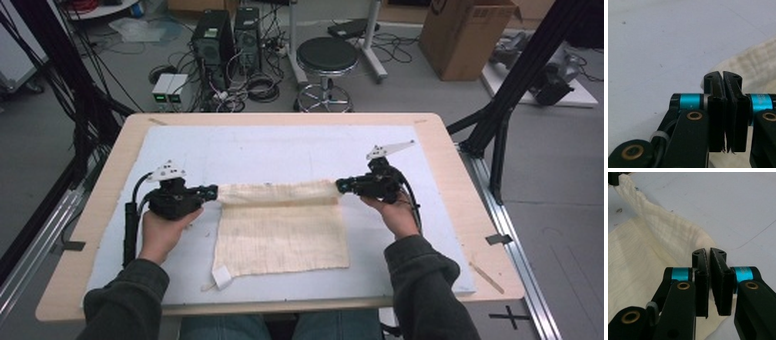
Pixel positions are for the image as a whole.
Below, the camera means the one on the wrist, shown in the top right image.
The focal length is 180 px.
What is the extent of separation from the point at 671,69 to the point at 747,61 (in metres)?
0.100

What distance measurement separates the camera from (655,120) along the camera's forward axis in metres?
0.183

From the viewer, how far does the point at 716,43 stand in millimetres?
274

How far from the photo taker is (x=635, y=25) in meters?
0.273

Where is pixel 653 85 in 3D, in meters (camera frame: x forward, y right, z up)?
(0.209, -0.043, -0.002)

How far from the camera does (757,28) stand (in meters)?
0.317

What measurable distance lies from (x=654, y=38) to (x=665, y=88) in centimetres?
9.3

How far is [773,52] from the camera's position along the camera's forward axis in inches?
6.85

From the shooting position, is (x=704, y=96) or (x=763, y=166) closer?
(x=763, y=166)

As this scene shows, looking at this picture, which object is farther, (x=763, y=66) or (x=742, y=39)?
(x=742, y=39)

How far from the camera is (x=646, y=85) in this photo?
207 millimetres

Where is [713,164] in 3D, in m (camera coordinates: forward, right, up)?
(0.163, 0.020, -0.072)

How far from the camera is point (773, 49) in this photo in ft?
0.574

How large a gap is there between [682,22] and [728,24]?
81 mm

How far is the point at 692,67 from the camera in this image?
23.5 centimetres

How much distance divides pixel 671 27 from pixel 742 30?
0.393 feet

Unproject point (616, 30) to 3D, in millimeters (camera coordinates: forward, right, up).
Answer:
(261, -106, 76)

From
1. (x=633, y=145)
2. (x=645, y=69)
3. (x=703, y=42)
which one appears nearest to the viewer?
(x=633, y=145)

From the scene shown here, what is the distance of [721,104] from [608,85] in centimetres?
15.9

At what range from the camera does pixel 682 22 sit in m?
0.296

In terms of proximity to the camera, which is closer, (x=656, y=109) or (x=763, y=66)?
(x=763, y=66)

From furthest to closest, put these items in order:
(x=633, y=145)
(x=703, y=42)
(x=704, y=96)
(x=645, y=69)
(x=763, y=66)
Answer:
(x=703, y=42) > (x=645, y=69) > (x=763, y=66) > (x=704, y=96) > (x=633, y=145)

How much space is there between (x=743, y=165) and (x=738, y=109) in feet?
0.372
